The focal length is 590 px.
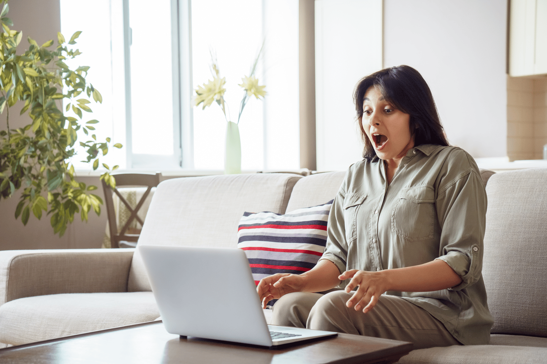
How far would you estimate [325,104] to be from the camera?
566 centimetres

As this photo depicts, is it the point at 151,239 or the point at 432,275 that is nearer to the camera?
the point at 432,275

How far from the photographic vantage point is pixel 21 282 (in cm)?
213

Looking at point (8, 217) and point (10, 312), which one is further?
point (8, 217)

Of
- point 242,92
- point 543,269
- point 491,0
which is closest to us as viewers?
point 543,269

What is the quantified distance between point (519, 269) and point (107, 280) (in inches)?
61.3

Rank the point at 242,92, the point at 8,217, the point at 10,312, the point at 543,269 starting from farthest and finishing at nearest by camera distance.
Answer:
the point at 242,92, the point at 8,217, the point at 10,312, the point at 543,269

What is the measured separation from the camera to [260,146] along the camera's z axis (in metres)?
5.85

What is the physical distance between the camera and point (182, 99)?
17.3 feet

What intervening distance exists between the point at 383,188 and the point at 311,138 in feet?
14.4

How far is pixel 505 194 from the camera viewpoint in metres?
1.60

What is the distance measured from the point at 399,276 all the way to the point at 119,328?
594mm

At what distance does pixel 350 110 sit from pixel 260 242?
372 cm

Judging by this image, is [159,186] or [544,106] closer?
[159,186]

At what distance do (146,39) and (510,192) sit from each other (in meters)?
4.06

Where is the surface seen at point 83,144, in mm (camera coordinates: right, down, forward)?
(-899, -179, 2773)

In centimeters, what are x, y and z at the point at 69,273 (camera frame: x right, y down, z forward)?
(-79, 36, 227)

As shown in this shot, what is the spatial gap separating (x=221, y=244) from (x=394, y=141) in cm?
99

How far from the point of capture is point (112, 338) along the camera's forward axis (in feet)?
3.76

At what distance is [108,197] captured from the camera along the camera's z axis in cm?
373

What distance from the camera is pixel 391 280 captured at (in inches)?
45.1

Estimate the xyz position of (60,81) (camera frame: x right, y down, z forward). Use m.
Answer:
(-0.95, -0.45, 2.62)

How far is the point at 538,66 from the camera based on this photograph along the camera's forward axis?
4.32 meters
